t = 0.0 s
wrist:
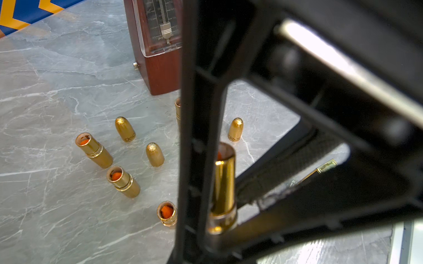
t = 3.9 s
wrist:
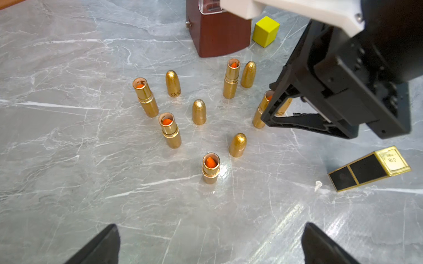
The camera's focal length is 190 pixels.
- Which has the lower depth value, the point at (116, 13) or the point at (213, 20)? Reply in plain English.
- Should be the point at (213, 20).
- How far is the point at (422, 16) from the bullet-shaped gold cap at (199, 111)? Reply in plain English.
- Roughly 0.190 metres in a straight line.
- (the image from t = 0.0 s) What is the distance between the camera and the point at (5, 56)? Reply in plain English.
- Depth: 0.347 metres.
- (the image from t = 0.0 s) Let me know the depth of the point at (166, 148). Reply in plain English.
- About 0.269 metres.
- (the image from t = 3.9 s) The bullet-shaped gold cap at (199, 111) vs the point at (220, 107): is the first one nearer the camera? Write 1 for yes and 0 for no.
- 1
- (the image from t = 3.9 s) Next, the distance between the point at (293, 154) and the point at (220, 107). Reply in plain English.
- Approximately 0.116 metres.
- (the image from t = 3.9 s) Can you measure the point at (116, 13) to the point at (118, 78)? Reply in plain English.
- Roughly 0.155 metres.
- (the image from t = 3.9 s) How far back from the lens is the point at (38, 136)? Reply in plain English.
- Approximately 0.248 metres.
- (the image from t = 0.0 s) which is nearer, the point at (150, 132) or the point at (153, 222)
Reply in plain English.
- The point at (153, 222) is closer to the camera.
